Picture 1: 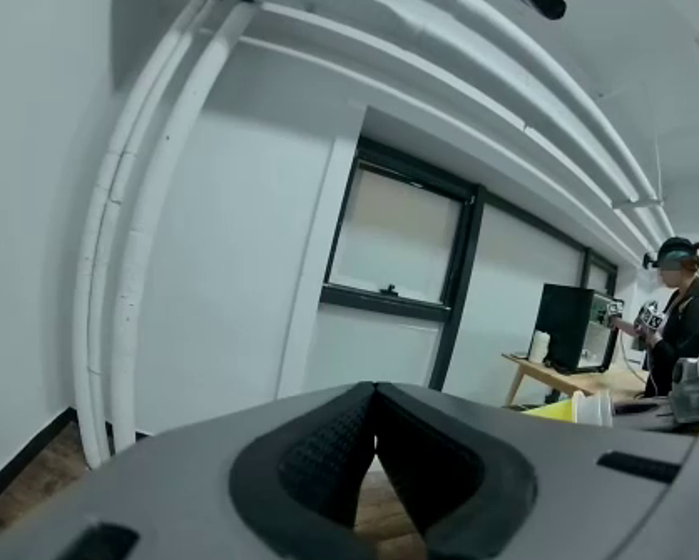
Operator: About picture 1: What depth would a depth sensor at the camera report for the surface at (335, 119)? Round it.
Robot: Roughly 97 centimetres.
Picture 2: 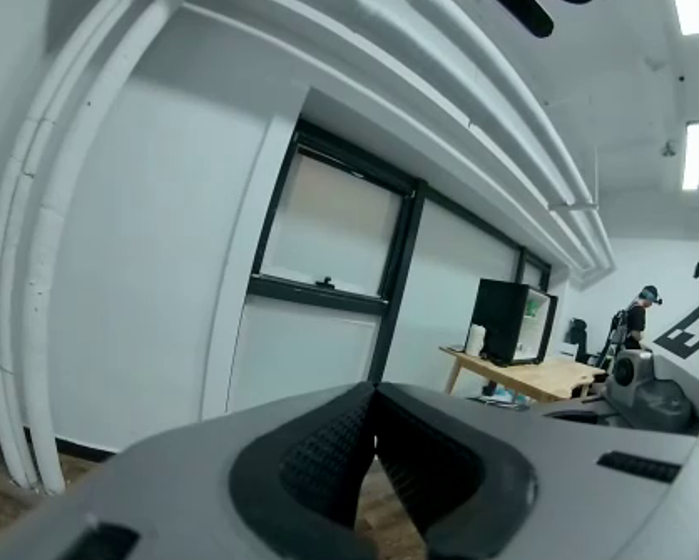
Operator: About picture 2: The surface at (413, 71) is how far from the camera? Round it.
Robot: Roughly 86 centimetres.
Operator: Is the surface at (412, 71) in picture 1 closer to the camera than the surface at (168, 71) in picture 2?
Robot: Nope.
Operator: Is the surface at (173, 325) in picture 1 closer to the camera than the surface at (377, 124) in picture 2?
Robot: Yep.
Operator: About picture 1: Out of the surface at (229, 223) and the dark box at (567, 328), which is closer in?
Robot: The surface at (229, 223).
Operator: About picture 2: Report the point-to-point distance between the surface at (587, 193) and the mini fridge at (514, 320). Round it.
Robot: Roughly 120 centimetres.
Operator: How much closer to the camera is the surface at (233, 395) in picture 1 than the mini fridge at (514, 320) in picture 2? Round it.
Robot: 28 centimetres.
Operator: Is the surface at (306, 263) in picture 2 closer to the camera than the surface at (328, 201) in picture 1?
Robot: Nope.
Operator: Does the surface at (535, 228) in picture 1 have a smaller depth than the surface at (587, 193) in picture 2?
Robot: Nope.
